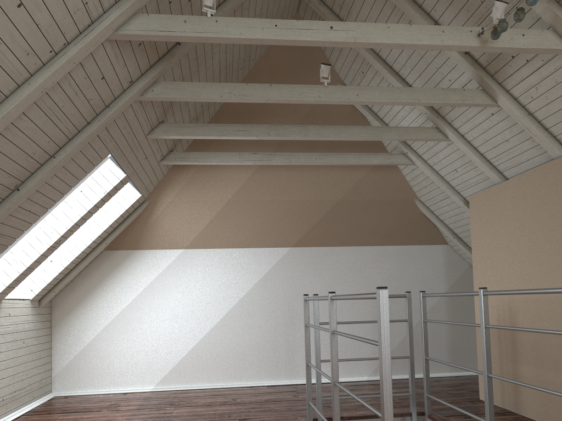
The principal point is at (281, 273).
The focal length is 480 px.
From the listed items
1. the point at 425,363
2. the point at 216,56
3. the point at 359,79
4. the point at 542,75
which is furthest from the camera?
the point at 359,79

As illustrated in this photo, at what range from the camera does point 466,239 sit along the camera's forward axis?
4.46 meters

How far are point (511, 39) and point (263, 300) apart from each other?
300 centimetres

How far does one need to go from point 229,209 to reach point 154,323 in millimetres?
1247

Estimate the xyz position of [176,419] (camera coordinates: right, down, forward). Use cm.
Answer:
(-71, 100, 328)

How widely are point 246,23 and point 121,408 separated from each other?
288cm

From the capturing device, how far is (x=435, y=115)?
10.8 ft

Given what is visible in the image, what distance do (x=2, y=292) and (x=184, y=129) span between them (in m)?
1.65

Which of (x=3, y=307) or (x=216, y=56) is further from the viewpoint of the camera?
(x=3, y=307)

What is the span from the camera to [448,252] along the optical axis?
481 cm

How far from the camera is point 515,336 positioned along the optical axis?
316 centimetres

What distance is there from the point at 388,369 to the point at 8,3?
1.66 m

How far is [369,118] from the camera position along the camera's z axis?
154 inches

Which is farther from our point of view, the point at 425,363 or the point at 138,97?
the point at 425,363

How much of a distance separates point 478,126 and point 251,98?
1.52 metres

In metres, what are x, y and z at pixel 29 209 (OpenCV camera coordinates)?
(-1.37, -0.35, 2.63)

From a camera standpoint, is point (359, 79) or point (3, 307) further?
point (359, 79)

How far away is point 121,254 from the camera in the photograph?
4.44 meters

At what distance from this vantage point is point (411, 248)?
4.77 m

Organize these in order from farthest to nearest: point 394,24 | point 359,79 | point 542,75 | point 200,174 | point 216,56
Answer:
point 200,174 → point 359,79 → point 216,56 → point 542,75 → point 394,24

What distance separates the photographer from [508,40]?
213cm

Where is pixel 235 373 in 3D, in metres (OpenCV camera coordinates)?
(-0.42, 0.93, 4.49)

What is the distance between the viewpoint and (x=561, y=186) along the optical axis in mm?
2704
